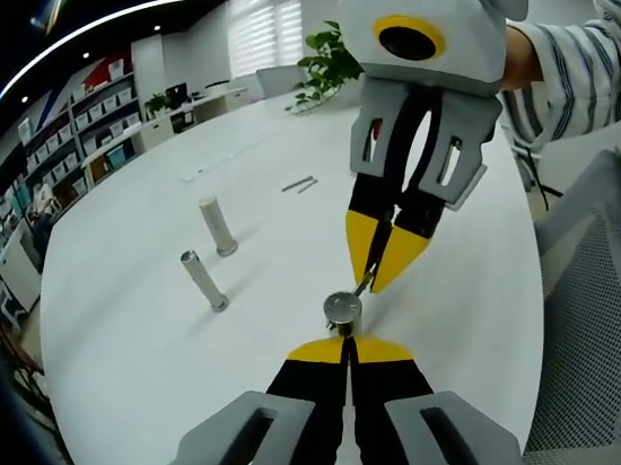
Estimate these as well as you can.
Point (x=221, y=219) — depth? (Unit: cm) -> It's 23.4 cm away.
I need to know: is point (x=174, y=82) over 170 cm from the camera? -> yes
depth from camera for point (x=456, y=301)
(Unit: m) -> Somewhere near 0.171 m.
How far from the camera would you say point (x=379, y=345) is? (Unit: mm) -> That's 92 mm.
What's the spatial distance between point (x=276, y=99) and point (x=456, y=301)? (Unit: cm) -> I get 128.4 cm.
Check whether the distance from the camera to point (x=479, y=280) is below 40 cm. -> yes
